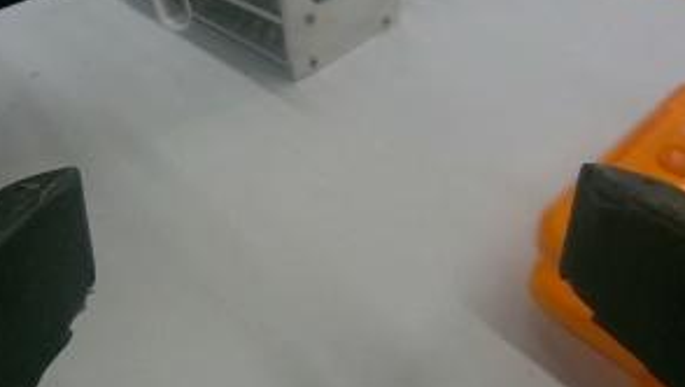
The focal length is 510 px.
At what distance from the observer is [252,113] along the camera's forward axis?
0.31 meters

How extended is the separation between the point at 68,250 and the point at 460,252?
18.1cm

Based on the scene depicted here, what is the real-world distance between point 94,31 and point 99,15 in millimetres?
30

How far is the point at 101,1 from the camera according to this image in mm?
444

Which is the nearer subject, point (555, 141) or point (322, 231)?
point (322, 231)

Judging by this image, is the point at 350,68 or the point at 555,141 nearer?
the point at 555,141

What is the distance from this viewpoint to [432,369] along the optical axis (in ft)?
0.63

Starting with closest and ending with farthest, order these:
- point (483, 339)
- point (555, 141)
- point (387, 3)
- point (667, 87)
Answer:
point (483, 339), point (555, 141), point (667, 87), point (387, 3)

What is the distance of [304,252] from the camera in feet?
0.77

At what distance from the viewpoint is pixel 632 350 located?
82mm

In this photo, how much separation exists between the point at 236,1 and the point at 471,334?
0.26m

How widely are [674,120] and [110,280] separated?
0.25m

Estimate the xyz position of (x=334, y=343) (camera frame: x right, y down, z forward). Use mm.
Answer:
(-4, 59, 201)

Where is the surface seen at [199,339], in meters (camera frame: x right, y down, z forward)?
(-0.059, 0.060, 0.204)

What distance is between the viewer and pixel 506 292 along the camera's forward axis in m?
0.22

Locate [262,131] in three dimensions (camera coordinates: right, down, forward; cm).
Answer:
(-4.8, -3.7, 29.8)

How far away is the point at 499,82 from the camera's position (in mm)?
318

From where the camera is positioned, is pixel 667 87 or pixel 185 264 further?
pixel 667 87

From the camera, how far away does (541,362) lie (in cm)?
19.4

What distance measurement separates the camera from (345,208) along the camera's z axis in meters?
0.25

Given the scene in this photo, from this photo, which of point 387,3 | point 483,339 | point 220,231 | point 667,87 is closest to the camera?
point 483,339

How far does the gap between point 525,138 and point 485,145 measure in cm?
2.2

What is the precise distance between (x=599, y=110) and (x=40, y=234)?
29.6 cm
